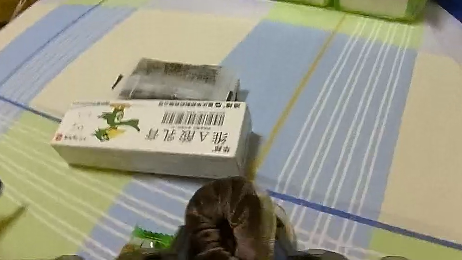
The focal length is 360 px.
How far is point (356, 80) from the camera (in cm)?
25.4
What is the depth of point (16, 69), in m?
0.336
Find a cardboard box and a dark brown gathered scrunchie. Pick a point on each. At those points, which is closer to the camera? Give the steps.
Cardboard box: at (174, 137), depth ≈ 20.1 cm
Dark brown gathered scrunchie: at (230, 252), depth ≈ 13.0 cm
Compare the depths: 13.0 < 20.1
Answer: dark brown gathered scrunchie
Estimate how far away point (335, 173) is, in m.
0.204
